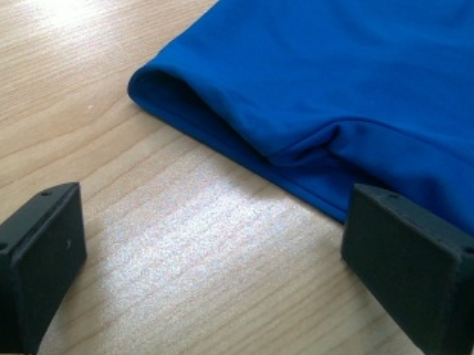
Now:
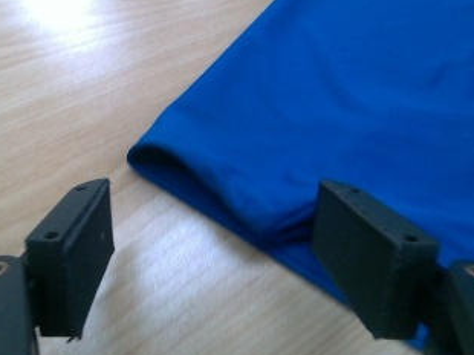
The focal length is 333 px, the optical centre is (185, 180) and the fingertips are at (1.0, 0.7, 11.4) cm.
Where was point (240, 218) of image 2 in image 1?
[250, 140]
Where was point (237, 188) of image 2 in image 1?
[245, 117]
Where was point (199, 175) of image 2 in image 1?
[206, 98]
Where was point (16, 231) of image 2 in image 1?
[11, 166]
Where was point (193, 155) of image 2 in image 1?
[200, 79]
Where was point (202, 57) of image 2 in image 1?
out of view
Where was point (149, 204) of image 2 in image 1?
[150, 136]
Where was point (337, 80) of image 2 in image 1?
[350, 16]
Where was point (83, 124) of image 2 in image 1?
[82, 60]
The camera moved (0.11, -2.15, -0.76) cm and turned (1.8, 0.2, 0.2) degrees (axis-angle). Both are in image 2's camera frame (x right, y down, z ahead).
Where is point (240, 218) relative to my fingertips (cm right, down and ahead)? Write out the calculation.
In image 1: (250, 140)
Lens distortion: small
Without the rotation = (250, 140) rotated by (-1.8, -0.2, -0.2) degrees = (248, 150)
Shift in y = 150 − 218 = -68 px
Pixels from centre = 150 − 180 = -30 px
Depth = (focal length × move down − pixels from centre × move ahead) ÷ shift = (333 × (-2.15) − (-30) × (-0.76)) ÷ (-68) = (-715.95 − 22.8) ÷ (-68) = -738.75 ÷ (-68) = 10.9 cm
Right of the camera = (x − centre x) × depth ÷ focal length = (240 − 185) × 10.9 ÷ 333 = 1.8 cm
Down from the camera = (y − centre y) × depth ÷ focal length = (218 − 180) × 10.9 ÷ 333 = 1.2 cm
From the fingertips = (right, down, depth) − fingertips = (1.8, 1.2, 10.9) − (1.0, 0.7, 11.4) = (0.8, 0.5, -0.5) cm
Would closing now pinch that exact spot? yes
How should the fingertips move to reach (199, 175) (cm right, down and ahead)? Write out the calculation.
In image 1: (206, 98)
Lens distortion: small
Without the rotation = (206, 98) rotated by (-1.8, -0.2, -0.2) degrees = (204, 109)
Shift in y = 109 − 175 = -66 px
Pixels from centre = 109 − 180 = -71 px
Depth = (focal length × move down − pixels from centre × move ahead) ÷ shift = (333 × (-2.15) − (-71) × (-0.76)) ÷ (-66) = (-715.95 − 53.96) ÷ (-66) = -769.91 ÷ (-66) = 11.7 cm
Right of the camera = (x − centre x) × depth ÷ focal length = (199 − 185) × 11.7 ÷ 333 = 0.5 cm
Down from the camera = (y − centre y) × depth ÷ focal length = (175 − 180) × 11.7 ÷ 333 = -0.2 cm
From the fingertips = (right, down, depth) − fingertips = (0.5, -0.2, 11.7) − (1.0, 0.7, 11.4) = (-0.5, -0.9, 0.3) cm
Would closing now pinch that exact spot? maybe
